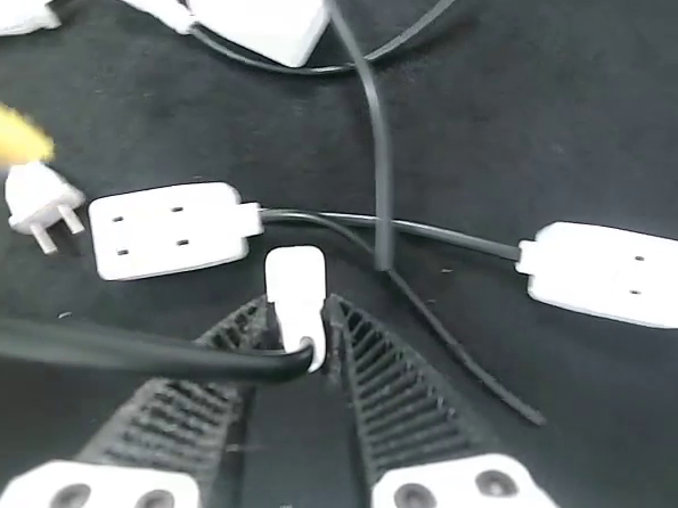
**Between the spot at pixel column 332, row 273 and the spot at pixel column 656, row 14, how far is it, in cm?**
About 17.1 cm apart.

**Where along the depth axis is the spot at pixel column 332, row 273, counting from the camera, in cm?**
Roughly 19.6 cm from the viewpoint.

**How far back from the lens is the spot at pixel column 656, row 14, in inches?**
Maybe 8.4 in.

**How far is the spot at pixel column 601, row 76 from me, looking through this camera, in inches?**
Estimated at 8.2 in.

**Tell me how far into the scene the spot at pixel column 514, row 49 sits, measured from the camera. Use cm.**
About 21.0 cm from the camera.

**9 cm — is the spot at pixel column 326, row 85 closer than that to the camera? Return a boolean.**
False

